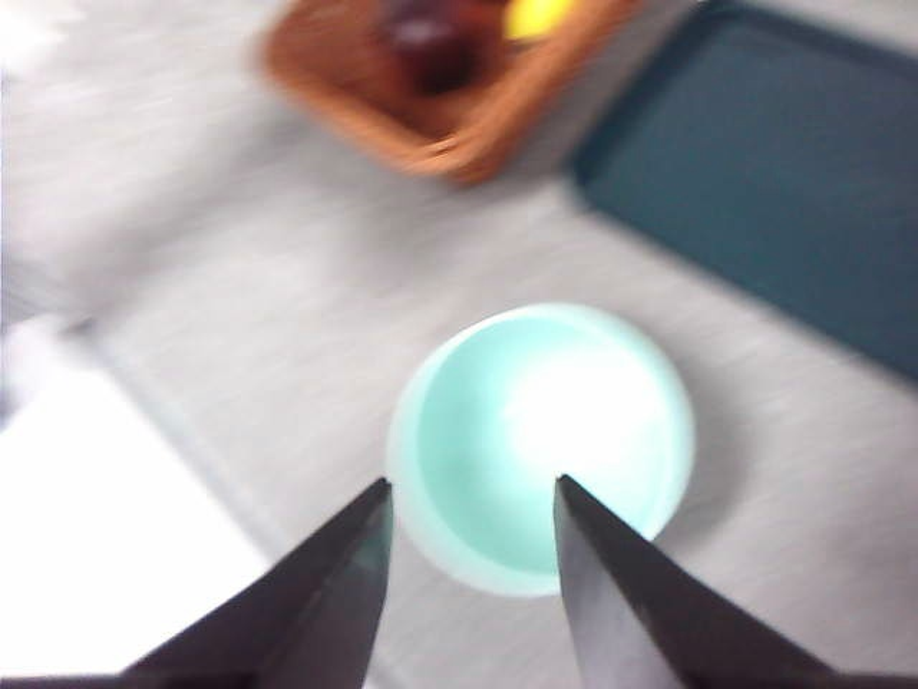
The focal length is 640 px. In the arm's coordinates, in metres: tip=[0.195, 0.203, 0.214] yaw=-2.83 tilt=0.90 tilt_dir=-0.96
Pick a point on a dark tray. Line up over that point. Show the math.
Dark tray: pixel (760, 150)
Going straight down, the gripper lands at: (621, 600)
Error right in the image ~ 0.096 m
Error up in the image ~ 0.216 m
Image right, in the arm's axes = (cos(yaw), sin(yaw)) = (cos(-2.83), sin(-2.83)) = (-0.952, -0.307)
Image up, in the arm's axes = (-sin(yaw), cos(yaw)) = (0.307, -0.952)
Move = error right * image right + error up * image up = 0.096 * (-0.952, -0.307) + 0.216 * (0.307, -0.952) = (-0.025, -0.235) m
Goal = tip + move = (0.195, 0.203) + (-0.025, -0.235) = (0.170, -0.032) m
Length of the move = sqrt((-0.025)**2 + (-0.235)**2) = 0.236 m
Lined up already (within 0.02 m)? 0.236 >= 0.02, so no
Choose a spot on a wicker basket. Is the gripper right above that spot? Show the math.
Wicker basket: pixel (349, 71)
Going straight down, the gripper lands at: (621, 600)
Error right in the image ~ -0.146 m
Error up in the image ~ 0.340 m
Image right, in the arm's axes = (cos(yaw), sin(yaw)) = (cos(-2.83), sin(-2.83)) = (-0.952, -0.307)
Image up, in the arm's axes = (-sin(yaw), cos(yaw)) = (0.307, -0.952)
Move = error right * image right + error up * image up = -0.146 * (-0.952, -0.307) + 0.340 * (0.307, -0.952) = (0.243, -0.279) m
Goal = tip + move = (0.195, 0.203) + (0.243, -0.279) = (0.438, -0.076) m
Length of the move = sqrt(0.243**2 + (-0.279)**2) = 0.370 m
Lined up (within 0.02 m)? 0.370 >= 0.02, so no
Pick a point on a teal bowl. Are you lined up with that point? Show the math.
Teal bowl: pixel (547, 391)
Going straight down, the gripper lands at: (621, 600)
Error right in the image ~ -0.026 m
Error up in the image ~ 0.099 m
Image right, in the arm's axes = (cos(yaw), sin(yaw)) = (cos(-2.83), sin(-2.83)) = (-0.952, -0.307)
Image up, in the arm's axes = (-sin(yaw), cos(yaw)) = (0.307, -0.952)
Move = error right * image right + error up * image up = -0.026 * (-0.952, -0.307) + 0.099 * (0.307, -0.952) = (0.055, -0.086) m
Goal = tip + move = (0.195, 0.203) + (0.055, -0.086) = (0.250, 0.117) m
Length of the move = sqrt(0.055**2 + (-0.086)**2) = 0.102 m
Lined up (within 0.02 m)? 0.102 >= 0.02, so no
